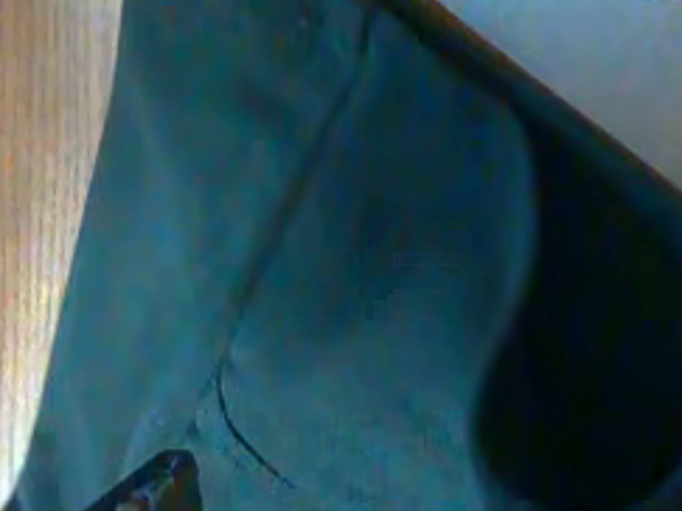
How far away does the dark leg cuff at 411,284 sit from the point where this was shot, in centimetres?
12.3
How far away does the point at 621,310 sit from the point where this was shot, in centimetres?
10.3
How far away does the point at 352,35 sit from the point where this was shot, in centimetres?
11.8
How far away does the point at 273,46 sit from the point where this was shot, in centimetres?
12.7
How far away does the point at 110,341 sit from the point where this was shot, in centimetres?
17.8
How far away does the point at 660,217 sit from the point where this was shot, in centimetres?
9.7
